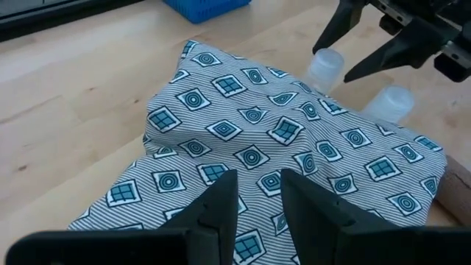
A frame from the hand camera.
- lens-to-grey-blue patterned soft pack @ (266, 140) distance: 16.2 cm
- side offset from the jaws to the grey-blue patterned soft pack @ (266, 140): 0.9 cm to the right
